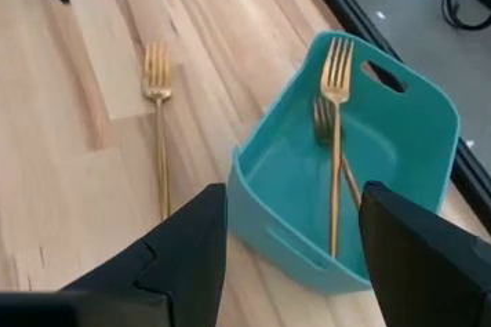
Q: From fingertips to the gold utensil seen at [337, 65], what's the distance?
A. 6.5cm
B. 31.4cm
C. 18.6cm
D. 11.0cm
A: B
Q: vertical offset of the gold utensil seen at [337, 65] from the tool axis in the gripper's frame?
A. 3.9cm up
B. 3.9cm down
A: B
